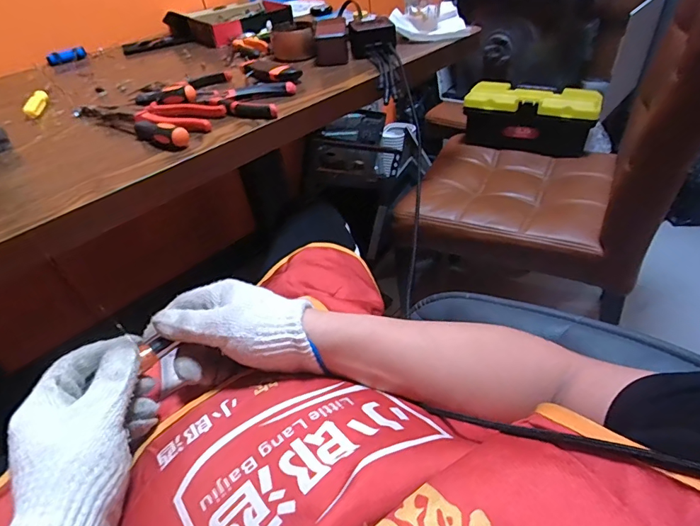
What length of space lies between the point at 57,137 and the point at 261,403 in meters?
0.527

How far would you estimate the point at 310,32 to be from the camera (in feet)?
2.492

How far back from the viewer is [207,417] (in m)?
0.348

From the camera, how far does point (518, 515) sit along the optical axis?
8.06 inches

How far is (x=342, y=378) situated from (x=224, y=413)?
0.328 feet

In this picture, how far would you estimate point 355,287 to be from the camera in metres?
0.601

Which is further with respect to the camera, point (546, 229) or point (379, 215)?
point (379, 215)

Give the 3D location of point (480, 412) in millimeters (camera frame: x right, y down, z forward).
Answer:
(107, 122, 352)

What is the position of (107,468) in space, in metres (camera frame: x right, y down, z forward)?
(-0.162, 0.138, 0.300)

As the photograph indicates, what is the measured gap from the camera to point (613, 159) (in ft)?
3.088

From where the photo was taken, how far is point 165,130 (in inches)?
21.60

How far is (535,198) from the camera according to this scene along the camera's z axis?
35.63 inches

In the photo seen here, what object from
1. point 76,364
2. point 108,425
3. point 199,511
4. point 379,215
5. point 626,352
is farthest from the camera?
point 379,215

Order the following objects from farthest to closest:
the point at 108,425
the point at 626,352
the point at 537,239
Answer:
1. the point at 537,239
2. the point at 626,352
3. the point at 108,425

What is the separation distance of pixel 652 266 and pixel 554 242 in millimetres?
636

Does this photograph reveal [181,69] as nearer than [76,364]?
No

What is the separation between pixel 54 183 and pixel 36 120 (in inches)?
9.21

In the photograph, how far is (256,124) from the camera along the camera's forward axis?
0.603 meters

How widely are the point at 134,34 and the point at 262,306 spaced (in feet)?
3.188

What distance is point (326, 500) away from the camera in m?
0.258

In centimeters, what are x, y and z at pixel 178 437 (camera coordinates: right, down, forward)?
(-13.1, 13.3, 34.1)

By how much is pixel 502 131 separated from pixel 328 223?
0.513 m

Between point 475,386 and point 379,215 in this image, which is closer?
point 475,386
